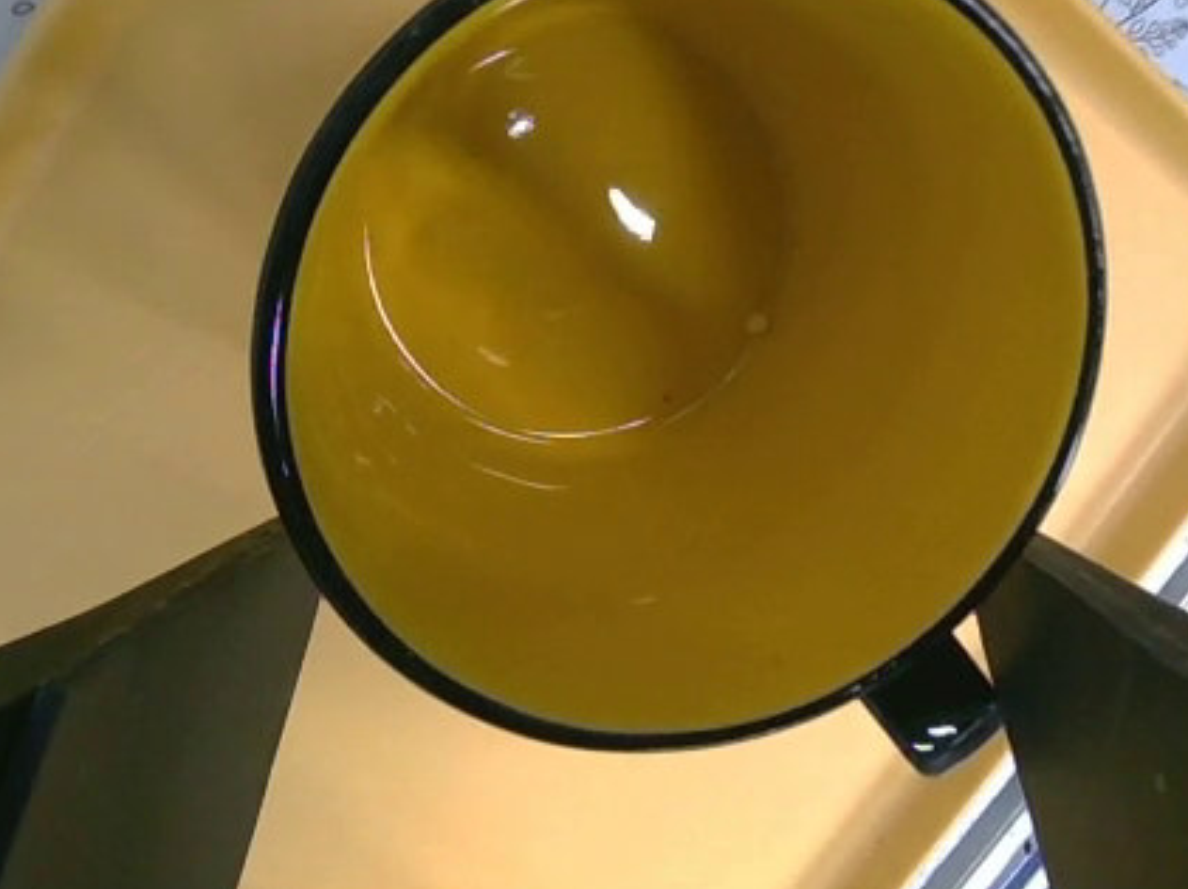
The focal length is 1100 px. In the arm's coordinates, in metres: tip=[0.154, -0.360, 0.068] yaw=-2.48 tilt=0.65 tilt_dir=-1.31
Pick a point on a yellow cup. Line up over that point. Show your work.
Yellow cup: at (678, 311)
Going straight down, the gripper lands at: (642, 542)
Offset right in the picture: about 0.017 m
Offset up in the picture: about 0.023 m
Picture right, in the arm's axes = (cos(yaw), sin(yaw)) = (cos(-2.48), sin(-2.48)) = (-0.789, -0.614)
Picture up, in the arm's axes = (-sin(yaw), cos(yaw)) = (0.614, -0.789)
Move = offset right * picture right + offset up * picture up = 0.017 * (-0.789, -0.614) + 0.023 * (0.614, -0.789) = (0.001, -0.029) m
Goal = tip + move = (0.154, -0.360) + (0.001, -0.029) = (0.155, -0.389) m
Length of the move = sqrt(0.001^2 + (-0.029)^2) = 0.029 m
Already lined up (within 0.02 m)? 0.029 >= 0.02, so no
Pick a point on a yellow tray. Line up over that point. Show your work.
Yellow tray: at (21, 438)
Going straight down, the gripper lands at: (642, 542)
Offset right in the picture: about -0.087 m
Offset up in the picture: about 0.006 m
Picture right, in the arm's axes = (cos(yaw), sin(yaw)) = (cos(-2.48), sin(-2.48)) = (-0.789, -0.614)
Picture up, in the arm's axes = (-sin(yaw), cos(yaw)) = (0.614, -0.789)
Move = offset right * picture right + offset up * picture up = -0.087 * (-0.789, -0.614) + 0.006 * (0.614, -0.789) = (0.072, 0.049) m
Goal = tip + move = (0.154, -0.360) + (0.072, 0.049) = (0.226, -0.311) m
Length of the move = sqrt(0.072^2 + 0.049^2) = 0.087 m
Already lined up (within 0.02 m)? 0.087 >= 0.02, so no
